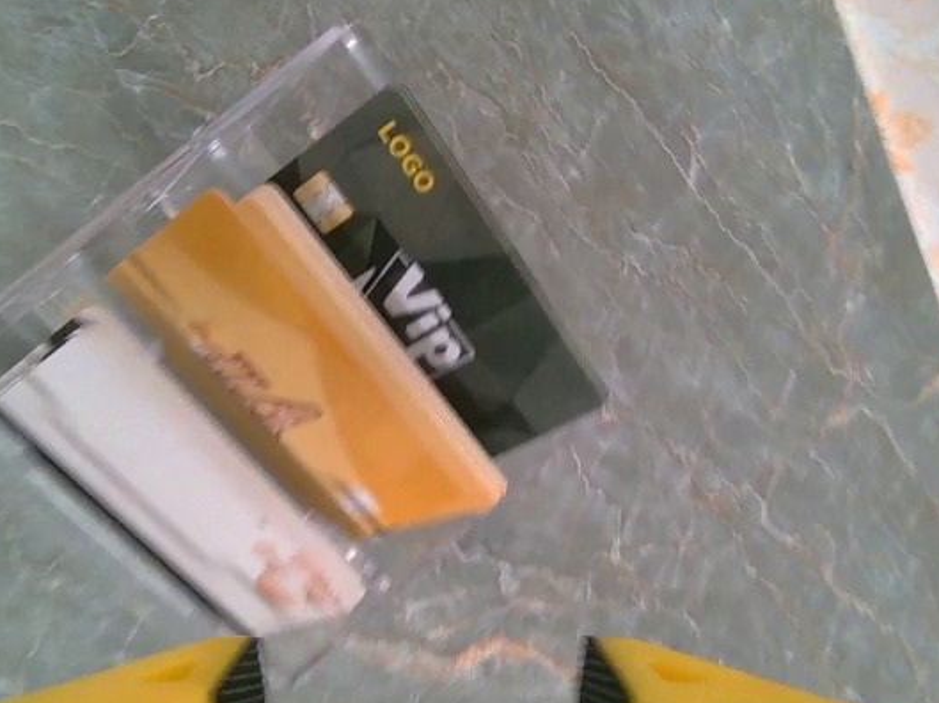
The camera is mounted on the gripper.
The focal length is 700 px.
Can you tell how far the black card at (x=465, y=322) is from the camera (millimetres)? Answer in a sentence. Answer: In camera coordinates, the black card at (x=465, y=322) has a depth of 157mm.
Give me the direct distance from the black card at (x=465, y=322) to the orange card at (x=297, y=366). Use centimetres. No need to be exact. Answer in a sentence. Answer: The black card at (x=465, y=322) and the orange card at (x=297, y=366) are 4cm apart.
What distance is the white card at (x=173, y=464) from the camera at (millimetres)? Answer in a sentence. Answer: The white card at (x=173, y=464) sits 150mm from the camera.
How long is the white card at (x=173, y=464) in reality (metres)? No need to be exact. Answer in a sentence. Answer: In the real world, the longest dimension of the white card at (x=173, y=464) is about 0.08m.
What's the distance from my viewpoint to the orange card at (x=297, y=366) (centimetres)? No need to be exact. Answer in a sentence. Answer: The distance between the lens and the orange card at (x=297, y=366) is 15cm.
